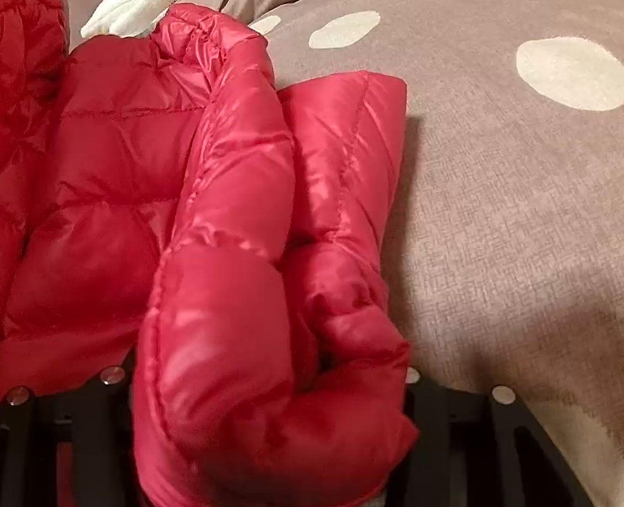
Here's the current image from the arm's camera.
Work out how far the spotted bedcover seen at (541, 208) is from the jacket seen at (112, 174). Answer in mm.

Roughly 173 millimeters.

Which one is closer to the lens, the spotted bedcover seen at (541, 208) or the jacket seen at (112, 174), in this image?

Looks like the spotted bedcover.

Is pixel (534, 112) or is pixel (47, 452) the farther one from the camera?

My answer is pixel (534, 112).

